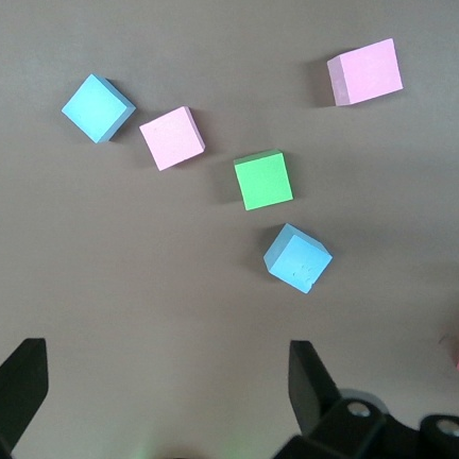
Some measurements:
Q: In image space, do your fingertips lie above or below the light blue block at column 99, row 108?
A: The fingertips appear below the light blue block at column 99, row 108 in the picture.
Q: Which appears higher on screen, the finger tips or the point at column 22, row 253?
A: In the picture, the point at column 22, row 253 appears higher than the finger tips.
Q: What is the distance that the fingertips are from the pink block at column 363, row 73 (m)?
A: roughly 0.439 m
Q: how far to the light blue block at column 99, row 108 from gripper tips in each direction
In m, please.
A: About 0.106 m to the left, 0.154 m up and 0.357 m forward.
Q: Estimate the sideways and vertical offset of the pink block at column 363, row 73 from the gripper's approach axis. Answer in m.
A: To center the pink block at column 363, row 73 on the tool axis, the gripper moves 0.209 m to the right and 0.192 m up.
